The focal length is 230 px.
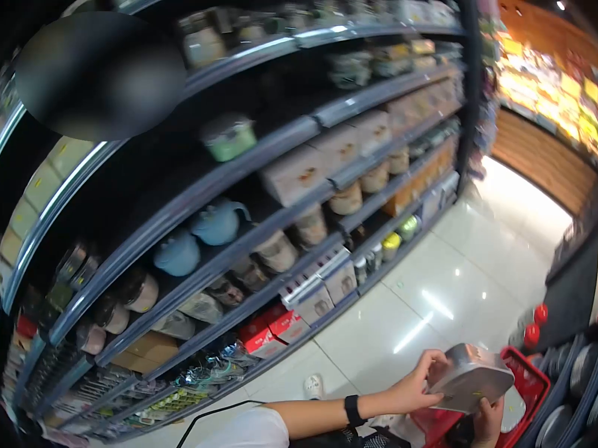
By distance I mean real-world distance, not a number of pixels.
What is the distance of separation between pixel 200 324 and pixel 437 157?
167.9cm

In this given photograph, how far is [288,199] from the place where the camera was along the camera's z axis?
74.1 centimetres

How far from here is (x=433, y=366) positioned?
31.2 centimetres

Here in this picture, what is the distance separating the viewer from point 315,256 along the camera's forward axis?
99.4 cm

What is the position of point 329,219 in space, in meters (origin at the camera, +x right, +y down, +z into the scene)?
(0.128, -0.018, 0.959)

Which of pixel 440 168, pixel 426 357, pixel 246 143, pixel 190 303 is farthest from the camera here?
pixel 440 168

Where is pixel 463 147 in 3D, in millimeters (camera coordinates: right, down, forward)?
(1324, -642, 1439)

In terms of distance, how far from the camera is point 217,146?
20.45 inches

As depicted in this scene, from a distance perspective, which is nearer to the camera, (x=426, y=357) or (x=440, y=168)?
(x=426, y=357)

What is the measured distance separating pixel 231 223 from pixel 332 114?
0.449 metres

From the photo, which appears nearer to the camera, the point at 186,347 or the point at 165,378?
the point at 186,347

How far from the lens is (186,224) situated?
65.9 centimetres

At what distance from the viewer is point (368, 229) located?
1237 mm

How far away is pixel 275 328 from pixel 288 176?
857mm

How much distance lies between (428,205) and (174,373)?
1975mm

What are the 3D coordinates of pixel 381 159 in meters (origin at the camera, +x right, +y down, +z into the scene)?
(0.350, -0.277, 0.907)

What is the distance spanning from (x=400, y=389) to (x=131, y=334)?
0.848 meters

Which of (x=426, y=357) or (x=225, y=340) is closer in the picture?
(x=426, y=357)

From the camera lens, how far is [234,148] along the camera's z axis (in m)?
0.531

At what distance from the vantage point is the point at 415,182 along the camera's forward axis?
1231mm

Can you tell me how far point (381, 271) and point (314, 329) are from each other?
61.8 cm

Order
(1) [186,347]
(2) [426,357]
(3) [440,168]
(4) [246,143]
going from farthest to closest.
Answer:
(3) [440,168] → (1) [186,347] → (4) [246,143] → (2) [426,357]

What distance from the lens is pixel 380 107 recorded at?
0.750 metres
